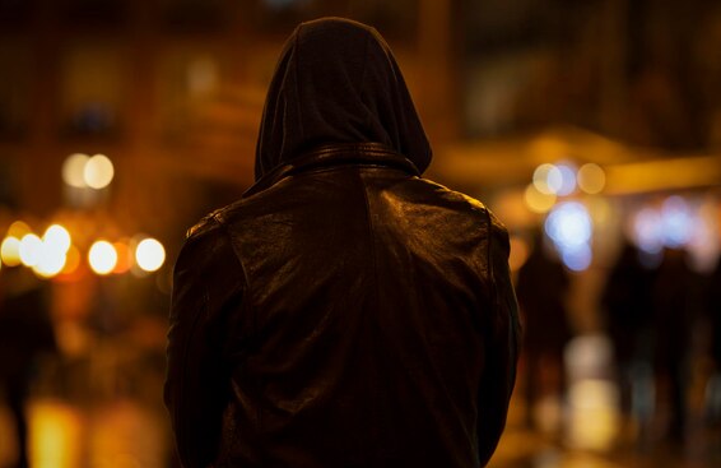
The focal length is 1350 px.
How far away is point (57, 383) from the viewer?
21381 mm

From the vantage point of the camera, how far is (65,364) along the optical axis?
70.7 feet

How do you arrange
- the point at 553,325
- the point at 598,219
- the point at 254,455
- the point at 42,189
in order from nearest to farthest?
the point at 254,455, the point at 553,325, the point at 598,219, the point at 42,189

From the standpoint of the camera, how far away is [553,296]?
604 inches

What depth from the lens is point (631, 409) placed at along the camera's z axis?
15.2m

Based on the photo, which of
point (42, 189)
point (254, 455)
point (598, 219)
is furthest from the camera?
point (42, 189)

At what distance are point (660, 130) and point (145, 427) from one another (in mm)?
22122

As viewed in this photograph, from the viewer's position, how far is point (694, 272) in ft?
47.7

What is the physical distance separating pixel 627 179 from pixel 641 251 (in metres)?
7.98

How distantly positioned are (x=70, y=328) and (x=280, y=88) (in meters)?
23.9

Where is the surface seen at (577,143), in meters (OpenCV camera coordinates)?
(3.74, -1.56, 23.33)

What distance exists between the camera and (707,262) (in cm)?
2058

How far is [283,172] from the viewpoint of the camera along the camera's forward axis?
8.71ft

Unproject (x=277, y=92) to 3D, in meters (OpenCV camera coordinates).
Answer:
(-0.17, -0.29, 2.75)

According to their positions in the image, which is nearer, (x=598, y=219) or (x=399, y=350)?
(x=399, y=350)

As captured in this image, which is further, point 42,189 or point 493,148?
point 42,189

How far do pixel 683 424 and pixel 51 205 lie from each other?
145 feet

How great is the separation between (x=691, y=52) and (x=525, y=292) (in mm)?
20892

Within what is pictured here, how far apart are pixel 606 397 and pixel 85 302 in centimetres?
1310

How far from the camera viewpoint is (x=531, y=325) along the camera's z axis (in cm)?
1538

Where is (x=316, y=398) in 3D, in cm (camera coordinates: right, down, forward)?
(-8, 29, 242)

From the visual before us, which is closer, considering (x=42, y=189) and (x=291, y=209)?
(x=291, y=209)

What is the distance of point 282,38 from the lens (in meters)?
55.8
